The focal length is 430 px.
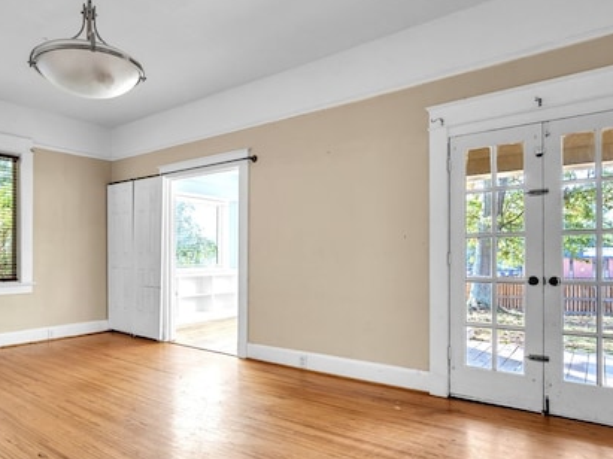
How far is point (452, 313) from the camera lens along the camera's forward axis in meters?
3.72

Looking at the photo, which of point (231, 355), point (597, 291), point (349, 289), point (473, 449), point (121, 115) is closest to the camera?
point (473, 449)

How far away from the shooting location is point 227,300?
28.6ft

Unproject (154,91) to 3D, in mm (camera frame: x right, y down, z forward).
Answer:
(-1881, -1682, 5246)

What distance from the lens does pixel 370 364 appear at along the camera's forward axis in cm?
407

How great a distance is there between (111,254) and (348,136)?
4.21m

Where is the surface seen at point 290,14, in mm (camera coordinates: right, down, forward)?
(-160, -1782, 3749)

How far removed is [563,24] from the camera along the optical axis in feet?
11.5

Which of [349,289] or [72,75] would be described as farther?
[349,289]

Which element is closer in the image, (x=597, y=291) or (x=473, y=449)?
(x=473, y=449)

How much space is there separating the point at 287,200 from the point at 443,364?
2.23 metres

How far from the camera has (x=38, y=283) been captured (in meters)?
5.53

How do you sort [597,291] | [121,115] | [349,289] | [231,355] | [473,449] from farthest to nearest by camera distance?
[121,115]
[231,355]
[349,289]
[597,291]
[473,449]

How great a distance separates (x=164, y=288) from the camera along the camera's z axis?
226 inches

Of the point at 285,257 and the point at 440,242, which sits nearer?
the point at 440,242

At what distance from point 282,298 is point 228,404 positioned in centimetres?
153

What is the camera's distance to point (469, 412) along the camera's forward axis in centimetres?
338

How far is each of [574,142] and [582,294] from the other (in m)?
1.09

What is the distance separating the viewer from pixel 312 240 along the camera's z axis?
4526 mm

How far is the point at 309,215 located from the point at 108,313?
3901mm

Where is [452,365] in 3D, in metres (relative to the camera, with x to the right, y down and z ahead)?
(1.19, 1.14, 3.69)

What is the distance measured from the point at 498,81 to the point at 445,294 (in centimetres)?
174

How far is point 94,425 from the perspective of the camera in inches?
111
